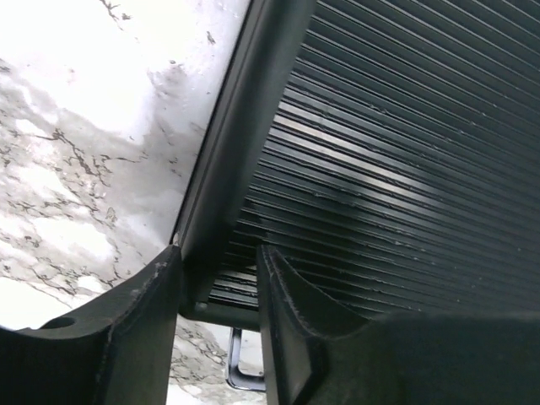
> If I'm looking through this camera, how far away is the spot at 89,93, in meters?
roughly 0.172 meters
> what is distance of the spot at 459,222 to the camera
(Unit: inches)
roughly 7.7 inches
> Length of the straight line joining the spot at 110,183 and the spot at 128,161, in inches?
roughly 0.6 inches
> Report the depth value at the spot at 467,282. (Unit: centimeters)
roughly 20.6 centimeters
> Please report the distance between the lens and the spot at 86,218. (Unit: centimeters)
roughly 18.9 centimeters
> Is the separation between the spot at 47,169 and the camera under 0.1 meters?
no
